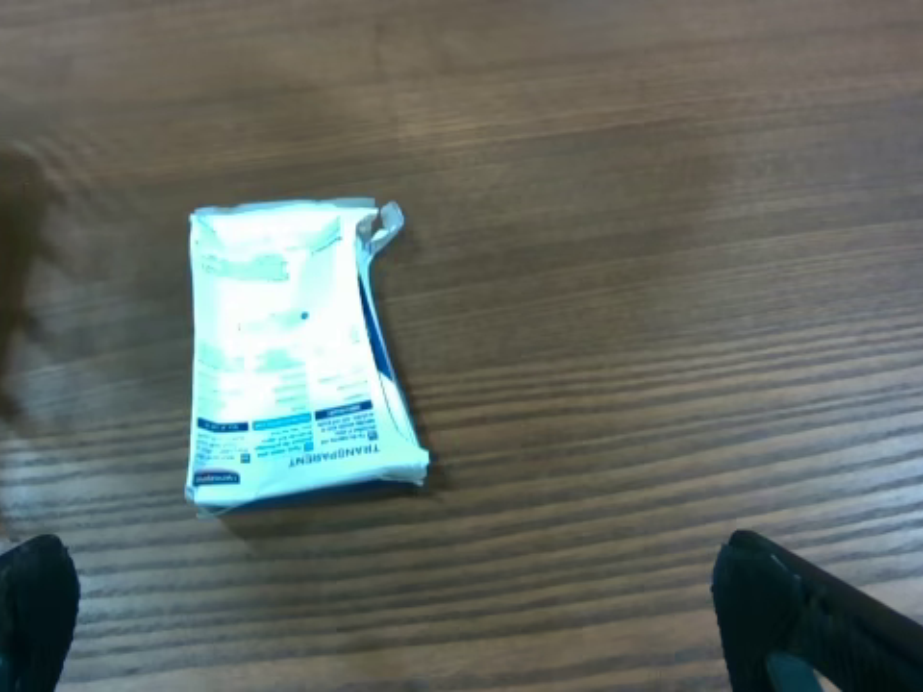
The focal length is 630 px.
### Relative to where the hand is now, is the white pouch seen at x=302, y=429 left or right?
left

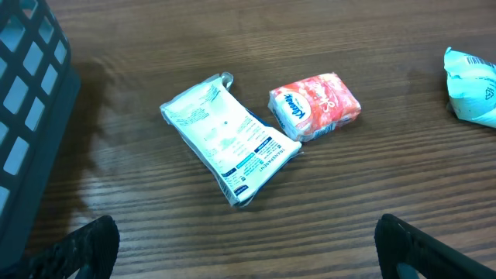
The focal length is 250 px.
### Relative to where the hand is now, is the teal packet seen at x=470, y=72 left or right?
right

